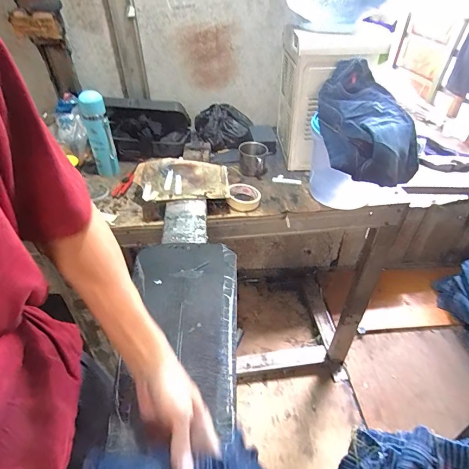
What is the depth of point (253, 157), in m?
0.96
